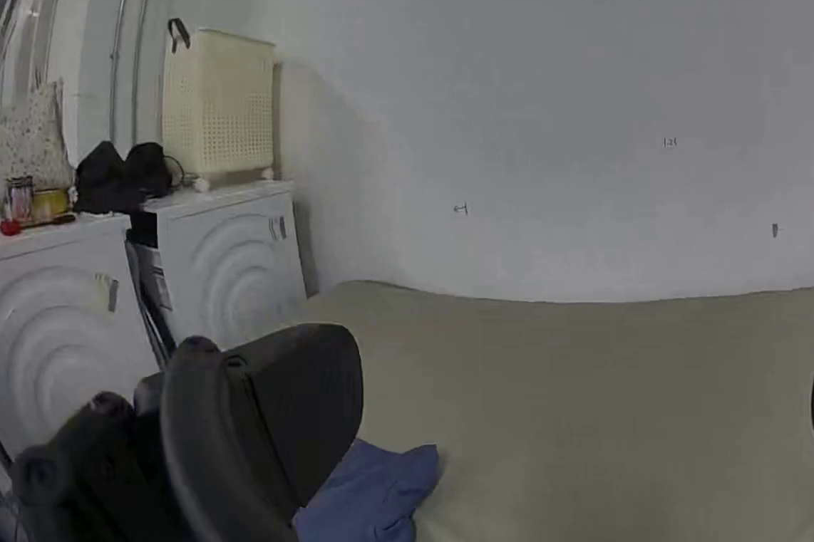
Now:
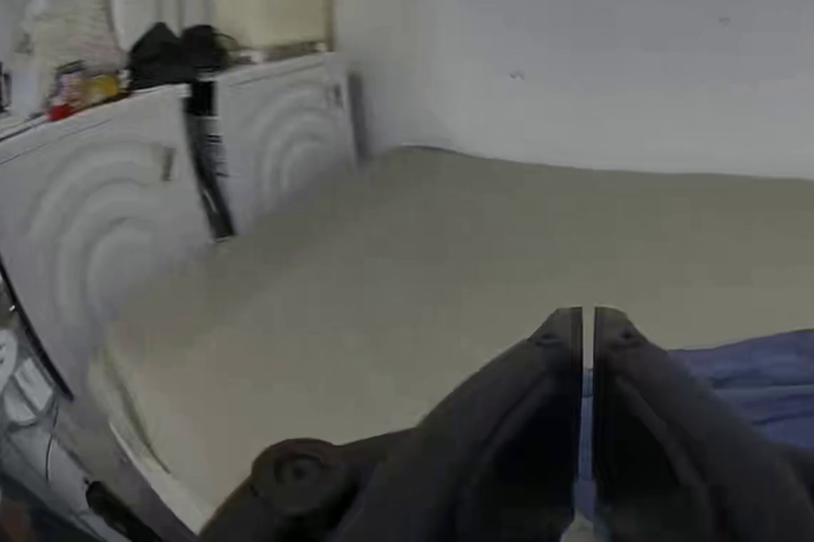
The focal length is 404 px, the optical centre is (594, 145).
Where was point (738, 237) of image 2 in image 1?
[694, 376]
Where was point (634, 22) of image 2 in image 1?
[577, 151]
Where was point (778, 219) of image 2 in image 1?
[738, 348]
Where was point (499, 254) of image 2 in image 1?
[440, 414]
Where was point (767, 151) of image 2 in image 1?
[725, 268]
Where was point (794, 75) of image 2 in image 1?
[746, 188]
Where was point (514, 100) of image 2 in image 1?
[461, 234]
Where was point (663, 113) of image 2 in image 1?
[613, 242]
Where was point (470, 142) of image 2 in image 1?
[419, 277]
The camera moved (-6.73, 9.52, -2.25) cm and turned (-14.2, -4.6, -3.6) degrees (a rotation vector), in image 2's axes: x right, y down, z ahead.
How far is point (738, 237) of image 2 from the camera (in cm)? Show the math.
In image 1: (694, 376)
Lens distortion: too large to triangulate
Depth: about 79.7 cm
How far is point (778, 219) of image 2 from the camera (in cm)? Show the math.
In image 1: (738, 348)
Lens distortion: too large to triangulate
Depth: about 88.2 cm
